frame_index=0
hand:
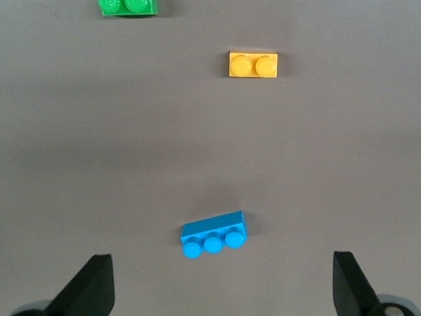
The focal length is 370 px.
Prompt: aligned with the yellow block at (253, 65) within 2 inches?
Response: no

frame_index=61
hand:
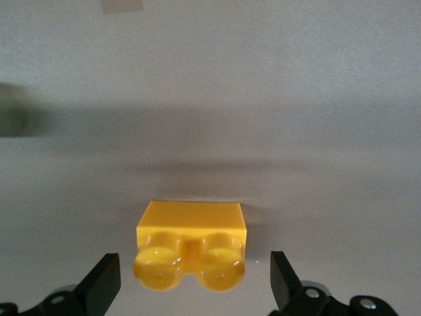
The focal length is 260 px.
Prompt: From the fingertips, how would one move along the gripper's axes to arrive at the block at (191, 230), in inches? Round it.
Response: 0 inches to the left; 1 inch up; 1 inch back

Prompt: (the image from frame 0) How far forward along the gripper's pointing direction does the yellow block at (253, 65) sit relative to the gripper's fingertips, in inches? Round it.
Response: about 14 inches

